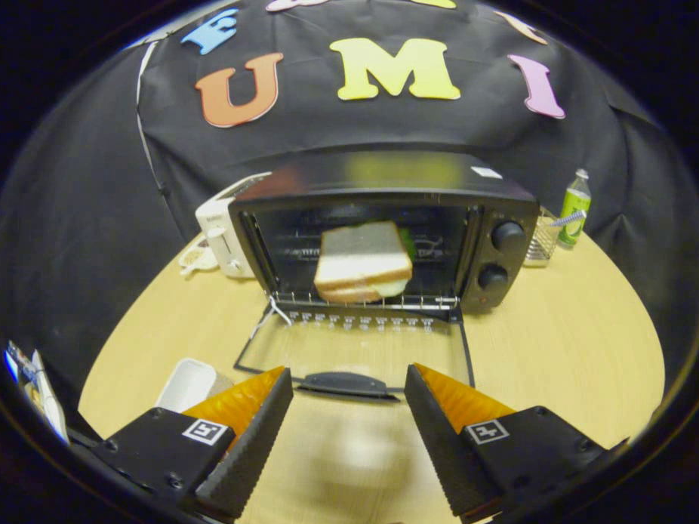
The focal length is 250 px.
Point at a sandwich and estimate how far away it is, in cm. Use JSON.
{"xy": [363, 274], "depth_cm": 23.4}
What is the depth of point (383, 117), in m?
0.510
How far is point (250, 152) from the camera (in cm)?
59.1
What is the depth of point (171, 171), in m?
0.617
